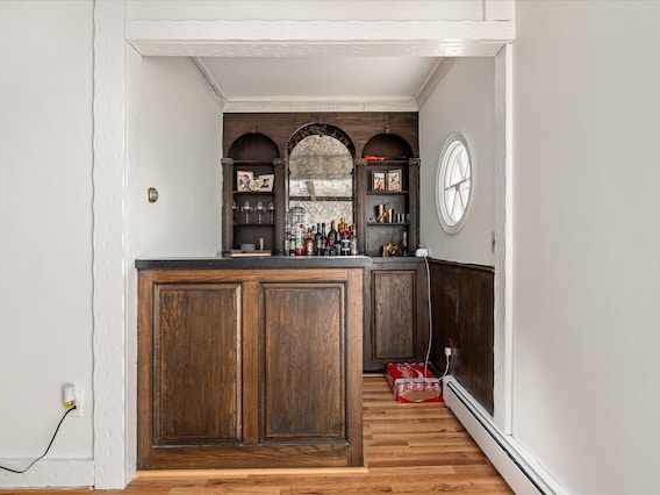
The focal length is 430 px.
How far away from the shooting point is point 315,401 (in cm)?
222

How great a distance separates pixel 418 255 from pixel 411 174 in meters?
0.85

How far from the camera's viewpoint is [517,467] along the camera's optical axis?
6.54 feet

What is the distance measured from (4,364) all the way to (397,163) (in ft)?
11.5

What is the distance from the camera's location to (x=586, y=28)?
5.22 feet

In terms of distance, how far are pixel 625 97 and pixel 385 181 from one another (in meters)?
3.03

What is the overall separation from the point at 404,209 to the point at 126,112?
9.78 feet

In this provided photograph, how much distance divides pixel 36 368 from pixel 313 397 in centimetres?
138

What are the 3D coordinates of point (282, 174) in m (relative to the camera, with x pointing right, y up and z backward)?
(-0.47, 0.73, -4.30)

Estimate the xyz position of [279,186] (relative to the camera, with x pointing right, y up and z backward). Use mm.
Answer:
(-511, 616, -4312)

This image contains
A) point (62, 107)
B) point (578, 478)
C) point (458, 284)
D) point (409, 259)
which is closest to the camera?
point (578, 478)

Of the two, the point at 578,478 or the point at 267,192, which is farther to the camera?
the point at 267,192

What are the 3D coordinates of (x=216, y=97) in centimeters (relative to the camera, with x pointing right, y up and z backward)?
(-104, 138, -392)

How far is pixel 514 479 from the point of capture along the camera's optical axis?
2.04m

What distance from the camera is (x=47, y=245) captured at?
6.89 ft

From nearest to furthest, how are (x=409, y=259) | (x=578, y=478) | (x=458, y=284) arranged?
(x=578, y=478) < (x=458, y=284) < (x=409, y=259)

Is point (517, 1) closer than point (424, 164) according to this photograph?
Yes

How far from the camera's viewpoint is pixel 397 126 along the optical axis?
428 centimetres

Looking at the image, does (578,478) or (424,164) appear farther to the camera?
(424,164)

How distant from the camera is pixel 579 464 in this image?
163cm

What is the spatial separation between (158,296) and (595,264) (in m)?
1.95

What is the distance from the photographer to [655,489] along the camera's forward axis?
4.15ft

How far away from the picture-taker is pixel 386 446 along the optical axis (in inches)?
99.5
